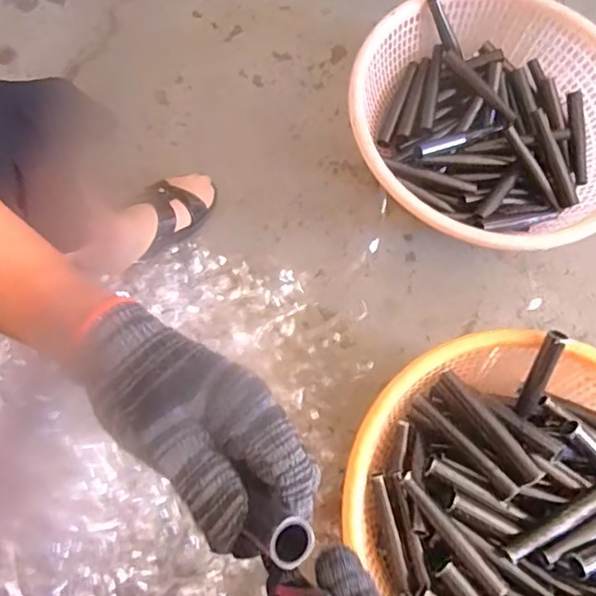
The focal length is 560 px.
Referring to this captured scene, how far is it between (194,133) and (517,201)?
1.635ft

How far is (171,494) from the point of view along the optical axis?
2.066 ft

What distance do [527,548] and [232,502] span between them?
0.491 m

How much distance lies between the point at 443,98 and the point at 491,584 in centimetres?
66.5

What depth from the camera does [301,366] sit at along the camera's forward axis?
75.3 cm

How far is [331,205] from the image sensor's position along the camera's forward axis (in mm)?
825

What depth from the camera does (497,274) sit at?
81.2cm

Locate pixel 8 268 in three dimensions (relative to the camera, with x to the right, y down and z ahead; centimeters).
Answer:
(-14.1, -1.5, 26.9)

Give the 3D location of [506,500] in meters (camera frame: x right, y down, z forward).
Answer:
(0.234, 0.226, 0.642)

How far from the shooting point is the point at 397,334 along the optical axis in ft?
2.566

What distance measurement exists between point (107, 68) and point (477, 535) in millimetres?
855

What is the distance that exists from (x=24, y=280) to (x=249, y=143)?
0.630 metres

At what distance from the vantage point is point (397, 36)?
80.1cm

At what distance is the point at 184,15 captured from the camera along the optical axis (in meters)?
0.911

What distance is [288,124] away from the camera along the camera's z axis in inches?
33.96

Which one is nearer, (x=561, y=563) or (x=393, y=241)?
(x=561, y=563)

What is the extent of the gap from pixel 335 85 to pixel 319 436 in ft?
1.793

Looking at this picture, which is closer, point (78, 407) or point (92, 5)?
point (78, 407)

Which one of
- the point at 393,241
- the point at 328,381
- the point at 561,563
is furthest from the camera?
the point at 393,241

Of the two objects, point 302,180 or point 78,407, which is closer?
point 78,407

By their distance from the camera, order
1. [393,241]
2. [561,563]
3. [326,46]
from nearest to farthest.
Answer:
[561,563]
[393,241]
[326,46]

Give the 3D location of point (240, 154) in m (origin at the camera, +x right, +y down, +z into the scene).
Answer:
(-0.090, -0.223, 0.849)

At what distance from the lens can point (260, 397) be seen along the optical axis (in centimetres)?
25.9
